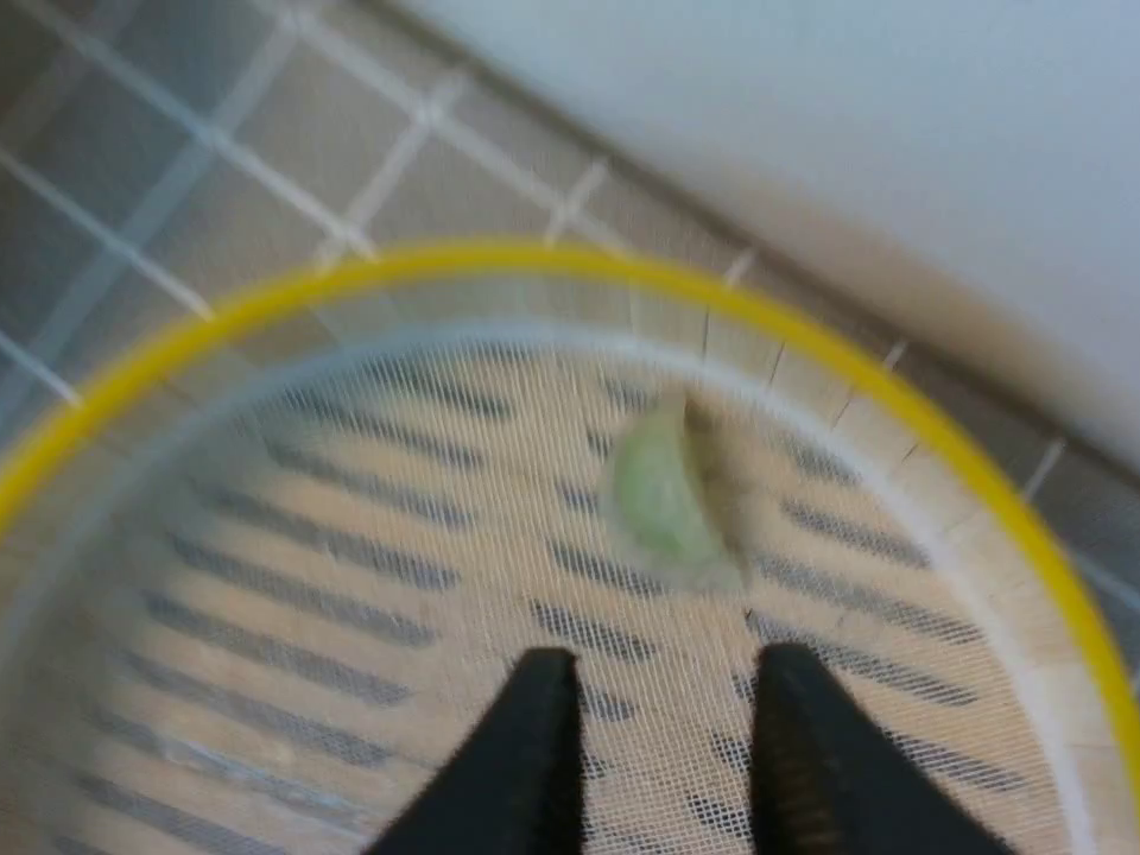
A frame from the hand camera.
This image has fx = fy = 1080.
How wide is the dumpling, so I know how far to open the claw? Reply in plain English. 0.024 metres wide.
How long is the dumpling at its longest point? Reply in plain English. close to 0.044 metres
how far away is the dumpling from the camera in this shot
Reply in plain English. About 0.268 metres.
